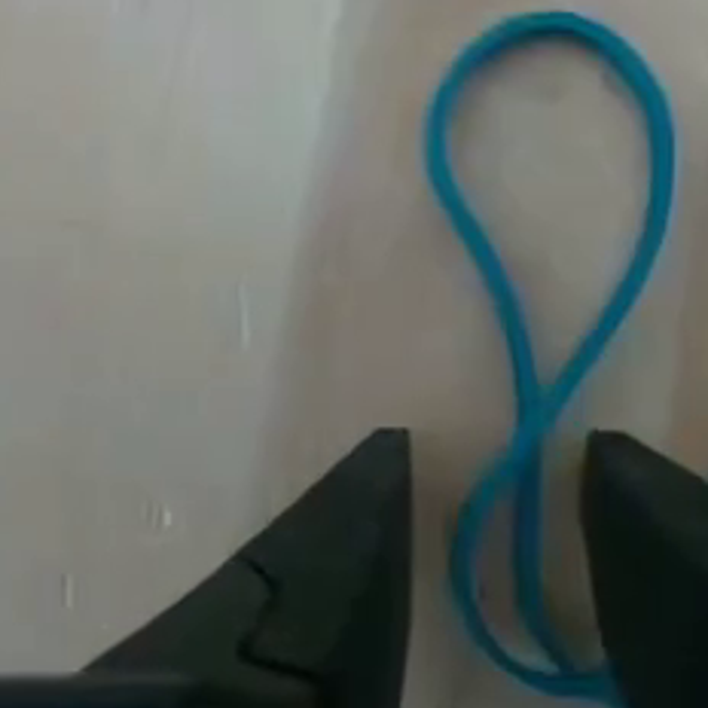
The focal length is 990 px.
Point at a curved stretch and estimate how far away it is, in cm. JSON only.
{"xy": [563, 675], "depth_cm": 10.5}
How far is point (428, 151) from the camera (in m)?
0.102
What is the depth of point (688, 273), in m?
0.105
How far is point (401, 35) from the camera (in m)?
0.101
